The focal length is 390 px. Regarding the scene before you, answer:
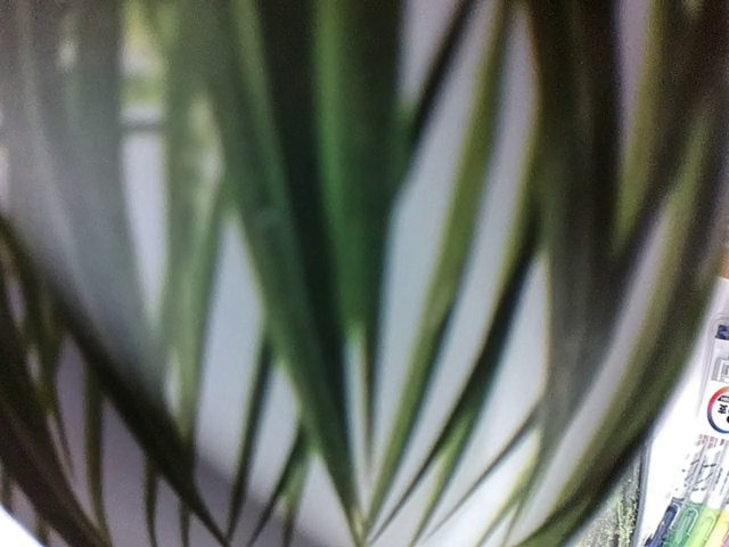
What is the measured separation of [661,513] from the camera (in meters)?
0.151
